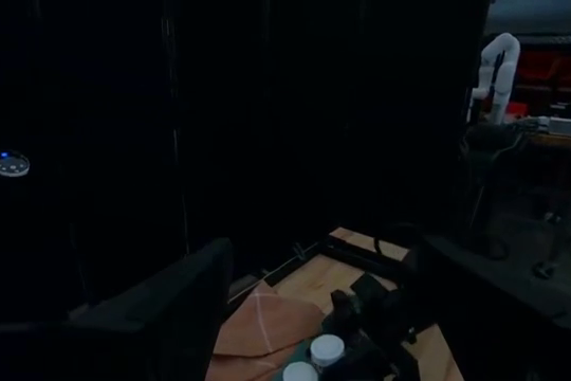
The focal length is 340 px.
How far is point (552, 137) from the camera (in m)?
2.178
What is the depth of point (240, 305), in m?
0.694
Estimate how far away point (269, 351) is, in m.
0.588
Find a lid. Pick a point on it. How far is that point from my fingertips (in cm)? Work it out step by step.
Where the fingertips would meet: pixel (331, 253), depth: about 11.0 cm
Lid: pixel (329, 344), depth: about 46.2 cm
Ahead = object depth - fingertip depth = 46.2 - 11.0 = 35.2 cm
Right of the fingertips: about 3.1 cm
Down from the fingertips: about 18.5 cm
Straight-line distance = sqrt(ahead^2 + right^2 + down^2) = sqrt(35.2^2 + 3.1^2 + 18.5^2) = 39.9 cm
